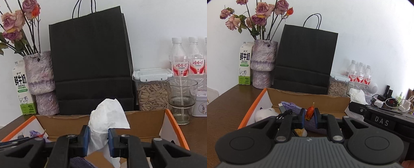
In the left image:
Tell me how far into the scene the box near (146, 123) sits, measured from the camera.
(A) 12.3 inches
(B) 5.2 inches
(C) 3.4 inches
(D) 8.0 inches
A
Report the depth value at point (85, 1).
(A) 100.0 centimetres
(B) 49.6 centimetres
B
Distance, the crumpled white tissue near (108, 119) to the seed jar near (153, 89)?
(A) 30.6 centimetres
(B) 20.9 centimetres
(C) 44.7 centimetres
A
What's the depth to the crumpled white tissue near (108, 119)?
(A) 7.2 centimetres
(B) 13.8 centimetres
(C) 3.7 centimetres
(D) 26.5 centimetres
B
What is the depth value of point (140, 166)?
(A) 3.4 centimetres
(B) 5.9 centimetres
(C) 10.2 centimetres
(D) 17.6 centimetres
B
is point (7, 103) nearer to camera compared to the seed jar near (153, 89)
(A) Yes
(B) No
B
